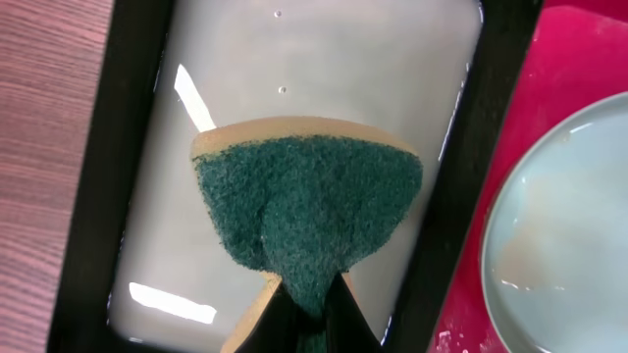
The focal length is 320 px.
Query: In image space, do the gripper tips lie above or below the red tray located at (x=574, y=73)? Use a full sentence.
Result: The gripper tips appear below the red tray located at (x=574, y=73) in the image.
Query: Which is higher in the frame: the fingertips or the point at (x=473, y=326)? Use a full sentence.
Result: In the frame, the fingertips appear higher than the point at (x=473, y=326).
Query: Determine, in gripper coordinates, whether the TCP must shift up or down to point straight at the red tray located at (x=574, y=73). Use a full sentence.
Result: For pointing at the red tray located at (x=574, y=73), the required vertical shift in the end effector's frame is up.
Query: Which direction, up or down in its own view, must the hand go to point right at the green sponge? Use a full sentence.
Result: As shown by the wrist cam, the gripper reaches the green sponge in aim by moving up.
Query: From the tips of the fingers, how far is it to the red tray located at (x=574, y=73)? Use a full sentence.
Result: Measured from the fingertips, the red tray is 202 millimetres away.
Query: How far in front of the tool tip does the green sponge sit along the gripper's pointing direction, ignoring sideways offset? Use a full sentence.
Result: The approach depth from the fingertips to the green sponge is about 10 millimetres.
